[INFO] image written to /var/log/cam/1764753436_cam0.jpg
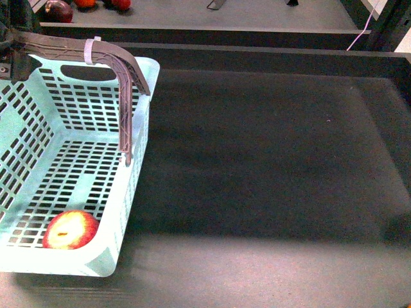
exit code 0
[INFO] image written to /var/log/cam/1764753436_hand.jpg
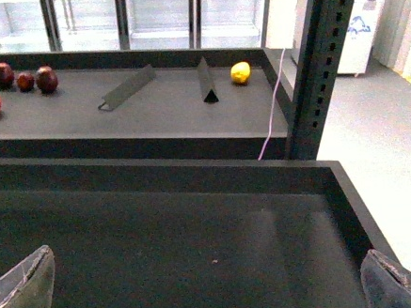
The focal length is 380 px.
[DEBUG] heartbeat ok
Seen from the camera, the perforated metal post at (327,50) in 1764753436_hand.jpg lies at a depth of 69.2 centimetres.
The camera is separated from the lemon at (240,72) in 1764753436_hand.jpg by 135.3 centimetres.
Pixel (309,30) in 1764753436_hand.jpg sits 70.1 centimetres from the camera.
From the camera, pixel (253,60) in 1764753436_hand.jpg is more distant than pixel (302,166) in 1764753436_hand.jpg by 73.5 centimetres.
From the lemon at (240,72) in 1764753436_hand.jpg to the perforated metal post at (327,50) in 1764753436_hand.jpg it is 67.5 centimetres.
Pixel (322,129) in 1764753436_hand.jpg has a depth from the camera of 77.9 centimetres.
